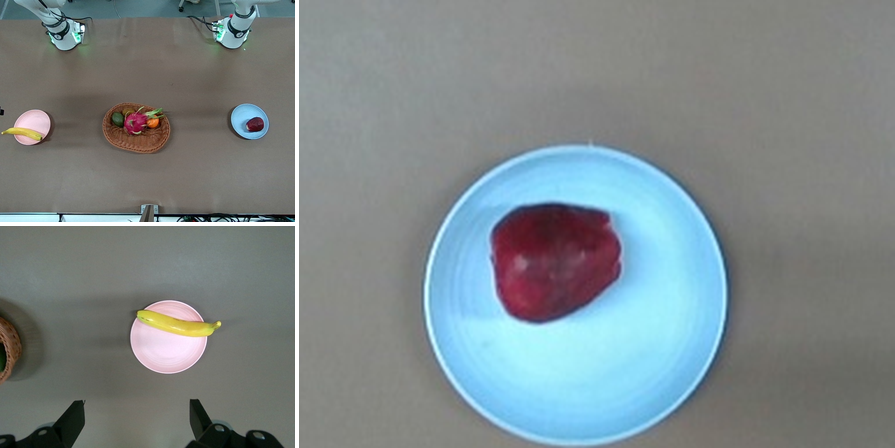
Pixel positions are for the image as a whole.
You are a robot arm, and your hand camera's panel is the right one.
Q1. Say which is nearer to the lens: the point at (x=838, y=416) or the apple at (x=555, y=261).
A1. apple at (x=555, y=261)

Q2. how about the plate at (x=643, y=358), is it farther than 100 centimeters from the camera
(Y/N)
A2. N

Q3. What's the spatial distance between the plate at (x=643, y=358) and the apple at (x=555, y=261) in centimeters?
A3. 11.7

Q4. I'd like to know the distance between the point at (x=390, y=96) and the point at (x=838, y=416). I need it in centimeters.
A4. 38.0

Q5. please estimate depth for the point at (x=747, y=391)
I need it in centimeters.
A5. 62.5

